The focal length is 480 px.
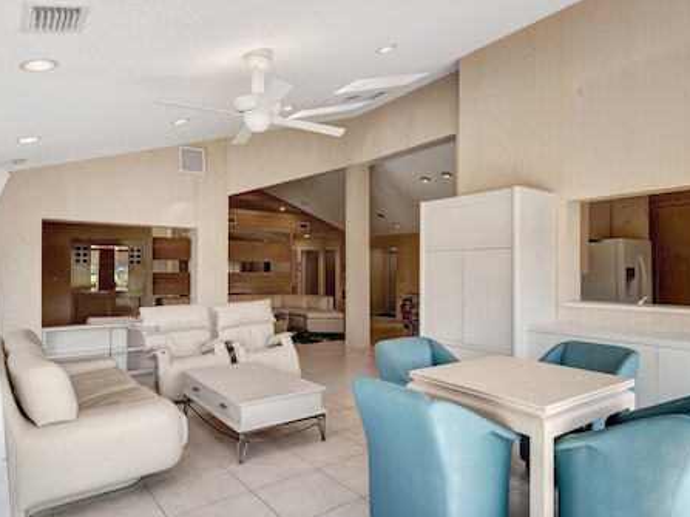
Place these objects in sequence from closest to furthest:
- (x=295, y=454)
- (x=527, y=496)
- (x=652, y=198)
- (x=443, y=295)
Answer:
(x=527, y=496), (x=295, y=454), (x=443, y=295), (x=652, y=198)

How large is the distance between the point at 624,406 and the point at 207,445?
121 inches

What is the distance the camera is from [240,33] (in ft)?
9.58

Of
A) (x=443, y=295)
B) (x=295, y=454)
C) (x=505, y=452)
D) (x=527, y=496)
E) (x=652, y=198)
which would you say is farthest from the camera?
(x=652, y=198)

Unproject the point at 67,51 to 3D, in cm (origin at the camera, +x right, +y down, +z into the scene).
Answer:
(-136, -101, 245)

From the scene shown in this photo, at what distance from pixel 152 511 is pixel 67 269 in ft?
27.1

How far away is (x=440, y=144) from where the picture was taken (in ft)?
23.7

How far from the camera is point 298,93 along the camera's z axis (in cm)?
489

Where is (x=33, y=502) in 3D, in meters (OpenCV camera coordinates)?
(-1.68, 1.32, 2.60)

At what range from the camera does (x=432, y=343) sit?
12.2 ft

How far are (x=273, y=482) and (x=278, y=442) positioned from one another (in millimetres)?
786

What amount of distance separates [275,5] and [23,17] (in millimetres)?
1175

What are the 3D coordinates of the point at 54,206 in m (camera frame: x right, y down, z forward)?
(-3.64, -0.65, 6.20)

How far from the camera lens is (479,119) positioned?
5.40 metres

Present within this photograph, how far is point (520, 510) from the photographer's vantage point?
8.97 feet

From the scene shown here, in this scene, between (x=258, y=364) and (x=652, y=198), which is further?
(x=652, y=198)

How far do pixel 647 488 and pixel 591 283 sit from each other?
184 inches

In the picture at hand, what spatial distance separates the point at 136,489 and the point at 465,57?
5243 mm

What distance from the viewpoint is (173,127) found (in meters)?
5.16

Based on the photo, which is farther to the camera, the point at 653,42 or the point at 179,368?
the point at 179,368

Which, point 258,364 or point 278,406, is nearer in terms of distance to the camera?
point 278,406

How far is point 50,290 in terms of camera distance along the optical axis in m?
9.61

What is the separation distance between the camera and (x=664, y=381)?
338 cm
